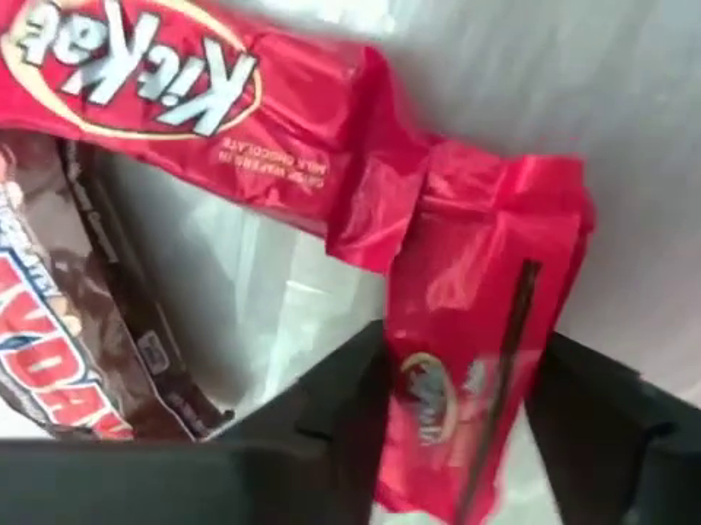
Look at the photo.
Straight-line range from the fingertips to the brown bar seen at x=40, y=328: 8 centimetres.
The red wrapped bar seen at x=472, y=343 is located 3 centimetres from the end effector's fingertips.
